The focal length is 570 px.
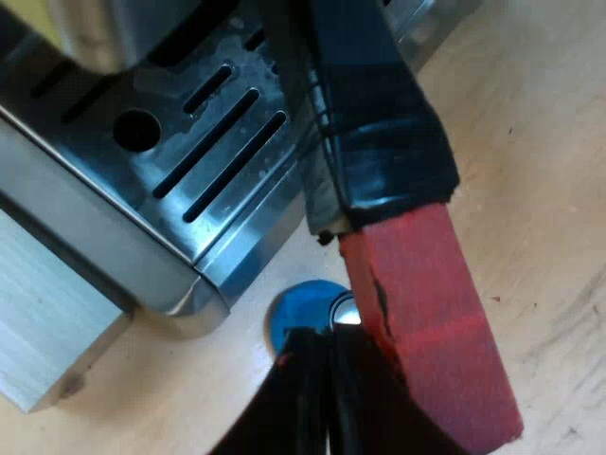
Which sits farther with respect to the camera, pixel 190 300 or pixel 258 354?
pixel 258 354

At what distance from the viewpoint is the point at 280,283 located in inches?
11.71

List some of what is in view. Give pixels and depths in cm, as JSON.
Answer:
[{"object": "blue tamper", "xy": [303, 313], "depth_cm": 27.4}, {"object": "pale wooden block", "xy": [47, 332], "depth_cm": 22.0}, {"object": "slotted drip tray", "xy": [189, 152], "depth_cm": 24.2}]

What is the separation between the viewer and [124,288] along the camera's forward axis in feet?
0.755

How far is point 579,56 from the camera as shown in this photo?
37.4cm

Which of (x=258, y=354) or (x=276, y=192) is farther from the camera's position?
(x=258, y=354)

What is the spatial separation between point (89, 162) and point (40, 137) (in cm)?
2.1

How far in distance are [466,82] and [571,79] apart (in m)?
0.075

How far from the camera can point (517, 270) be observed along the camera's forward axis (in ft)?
1.090

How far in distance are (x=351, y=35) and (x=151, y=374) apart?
0.213 metres

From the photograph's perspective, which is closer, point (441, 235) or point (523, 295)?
point (441, 235)

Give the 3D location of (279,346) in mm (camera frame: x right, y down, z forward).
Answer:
(-15, 51, 278)

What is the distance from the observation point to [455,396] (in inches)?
4.34

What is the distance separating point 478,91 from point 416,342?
277mm

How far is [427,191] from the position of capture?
111mm

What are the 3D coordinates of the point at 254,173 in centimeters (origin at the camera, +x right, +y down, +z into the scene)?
(-2.4, -2.9, 24.7)

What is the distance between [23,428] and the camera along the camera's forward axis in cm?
25.7

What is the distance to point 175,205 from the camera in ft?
0.773
